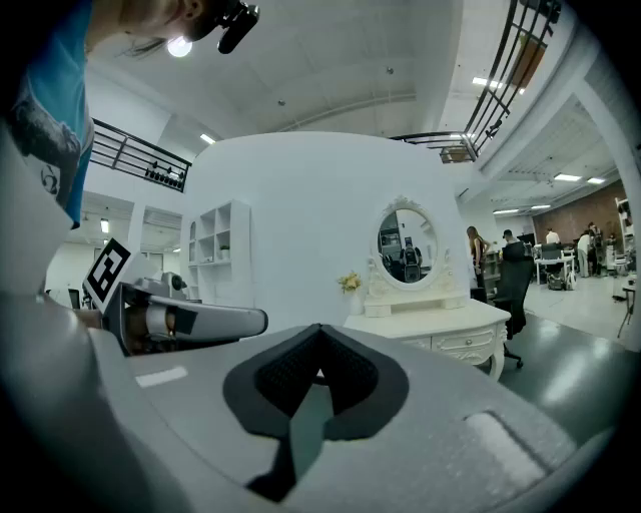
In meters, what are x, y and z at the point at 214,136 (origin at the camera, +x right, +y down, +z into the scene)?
(-3.078, -3.362, 3.221)

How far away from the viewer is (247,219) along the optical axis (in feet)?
5.105

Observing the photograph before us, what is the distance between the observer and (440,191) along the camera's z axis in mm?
959

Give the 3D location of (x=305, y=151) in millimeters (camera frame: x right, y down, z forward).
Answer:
(-157, -1060, 1422)

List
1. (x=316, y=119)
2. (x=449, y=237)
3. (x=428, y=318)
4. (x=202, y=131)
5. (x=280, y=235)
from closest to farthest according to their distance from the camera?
(x=428, y=318), (x=449, y=237), (x=280, y=235), (x=202, y=131), (x=316, y=119)

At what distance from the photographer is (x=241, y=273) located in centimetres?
140.3

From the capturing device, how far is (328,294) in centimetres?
120.9

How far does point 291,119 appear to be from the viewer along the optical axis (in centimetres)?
406.1

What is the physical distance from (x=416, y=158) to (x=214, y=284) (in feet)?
7.580

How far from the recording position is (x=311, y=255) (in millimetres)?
1290

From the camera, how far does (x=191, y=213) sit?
6.802 feet

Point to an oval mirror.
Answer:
[405,242]

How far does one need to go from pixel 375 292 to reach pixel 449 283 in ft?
1.819

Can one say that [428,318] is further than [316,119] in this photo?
No

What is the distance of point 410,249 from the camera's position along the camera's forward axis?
1.044 metres

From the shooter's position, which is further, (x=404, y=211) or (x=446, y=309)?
(x=404, y=211)

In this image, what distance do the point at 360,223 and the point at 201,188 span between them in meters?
2.611

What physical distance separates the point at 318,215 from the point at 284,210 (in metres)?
0.371
